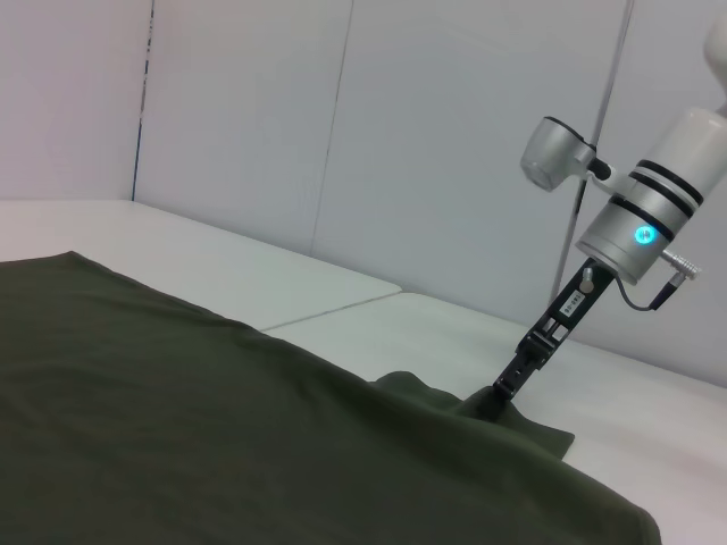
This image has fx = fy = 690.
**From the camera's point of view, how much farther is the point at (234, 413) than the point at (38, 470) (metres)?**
0.110 metres

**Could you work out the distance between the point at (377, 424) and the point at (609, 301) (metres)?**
0.467 metres

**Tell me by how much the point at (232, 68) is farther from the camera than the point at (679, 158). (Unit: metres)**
0.608 metres

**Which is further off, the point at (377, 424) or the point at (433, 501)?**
The point at (377, 424)

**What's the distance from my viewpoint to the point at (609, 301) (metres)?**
0.870 metres

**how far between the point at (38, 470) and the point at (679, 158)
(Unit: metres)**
0.475 metres

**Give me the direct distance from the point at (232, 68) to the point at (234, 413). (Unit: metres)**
0.764 metres

